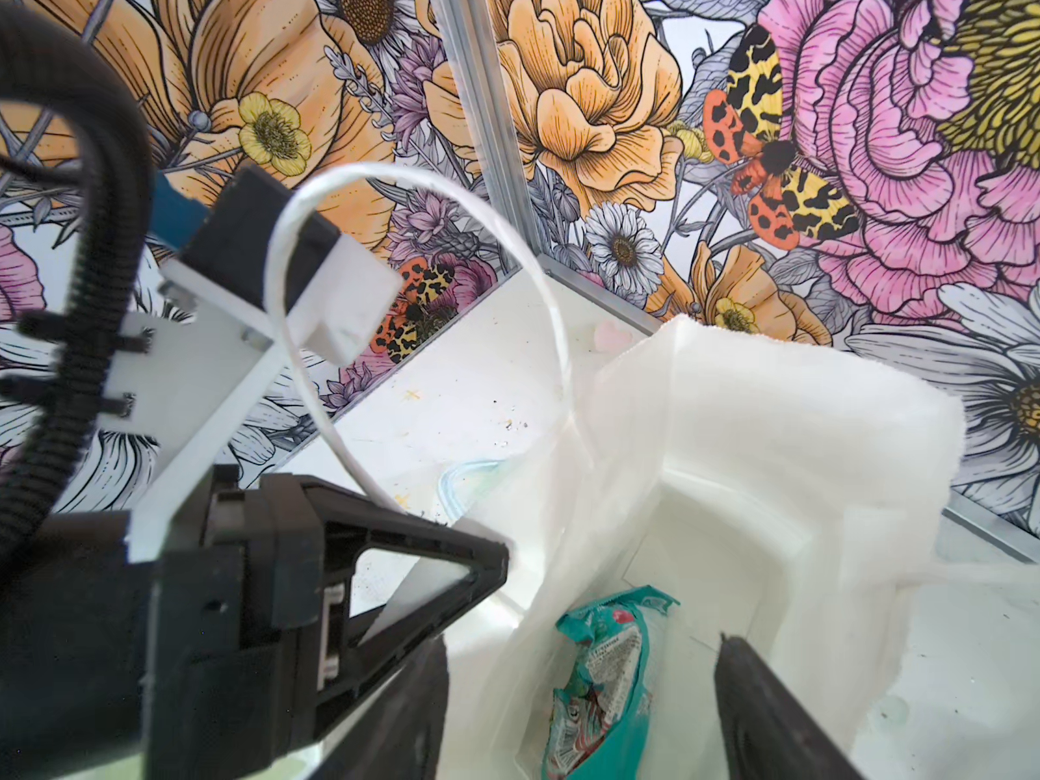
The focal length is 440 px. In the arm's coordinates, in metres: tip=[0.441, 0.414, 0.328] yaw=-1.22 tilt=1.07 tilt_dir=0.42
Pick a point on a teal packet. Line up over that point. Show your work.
Teal packet: pixel (600, 716)
Where the gripper would land: (622, 708)
Error right in the picture ≈ -0.014 m
Error up in the picture ≈ -0.004 m
Picture right, in the arm's axes = (cos(yaw), sin(yaw)) = (cos(-1.22), sin(-1.22)) = (0.344, -0.939)
Picture up, in the arm's axes = (-sin(yaw), cos(yaw)) = (0.939, 0.344)
Move = error right × picture right + error up × picture up = -0.014 × (0.344, -0.939) + (-0.004) × (0.939, 0.344) = (-0.009, 0.012) m
Target = tip + move = (0.441, 0.414) + (-0.009, 0.012) = (0.432, 0.426) m
Distance to move = √((-0.009)² + 0.012²) = 0.015 m
Lined up already (within 0.02 m)? 0.015 < 0.02, so yes
